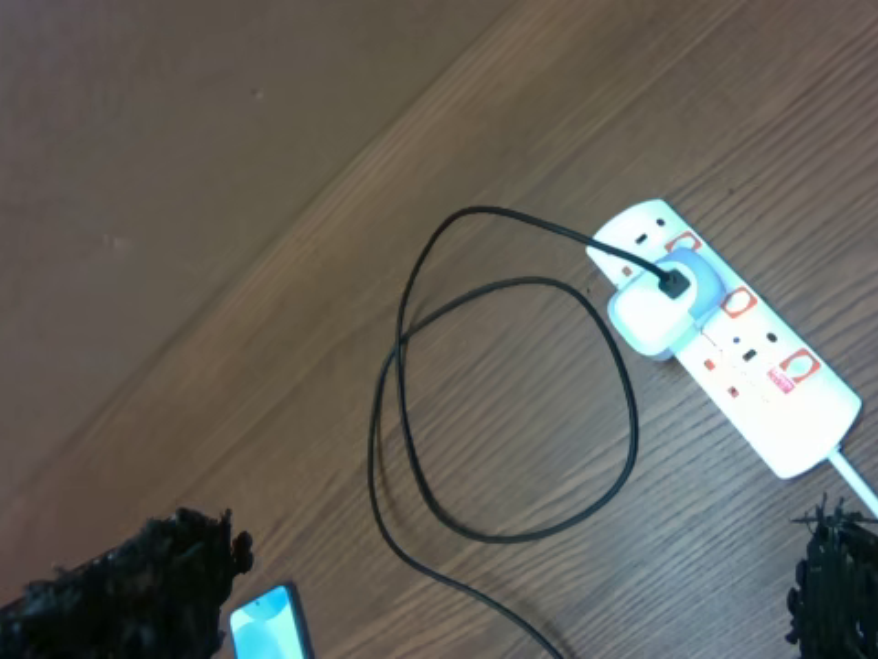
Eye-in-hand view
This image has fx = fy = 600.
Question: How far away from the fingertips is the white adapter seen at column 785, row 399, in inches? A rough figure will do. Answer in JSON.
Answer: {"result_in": 12}

